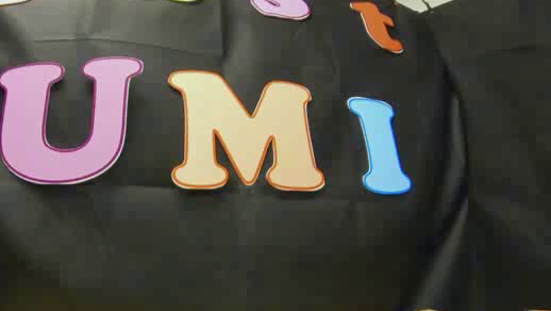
[request] Is the point at (411,153) or the point at (172,154) the nearer one?
[reply] the point at (172,154)
[request] What's the distance to the point at (331,83) from the camera position (inches)?
[reply] ~33.4 in
[request] For the point at (71,248) and the point at (186,100), which is farther from the camera?
[reply] the point at (186,100)
[request] Need the camera-distance difference: the point at (363,7) minus the point at (290,150). (Unit: inches)
[reply] ~10.8 in
